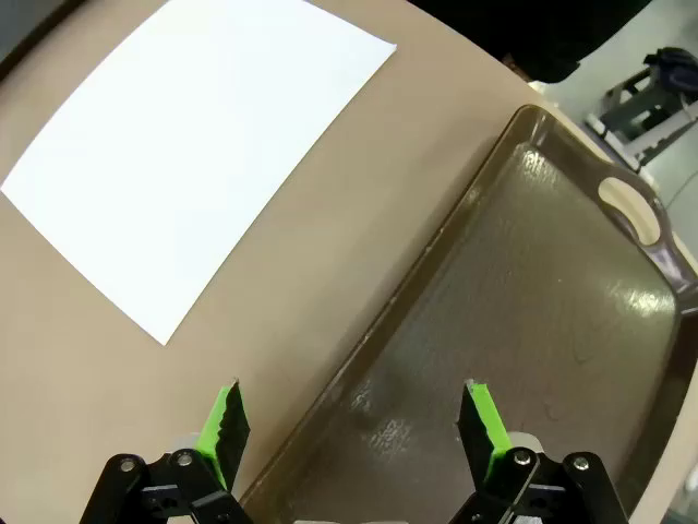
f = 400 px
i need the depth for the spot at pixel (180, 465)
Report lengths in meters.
0.085 meters

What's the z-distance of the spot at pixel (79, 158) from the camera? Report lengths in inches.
9.6 inches

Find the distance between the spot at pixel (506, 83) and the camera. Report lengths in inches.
12.3 inches

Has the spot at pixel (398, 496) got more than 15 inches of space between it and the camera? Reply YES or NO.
NO

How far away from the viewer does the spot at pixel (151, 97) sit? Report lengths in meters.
0.261 meters

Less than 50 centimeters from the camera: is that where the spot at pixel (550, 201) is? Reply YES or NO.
YES

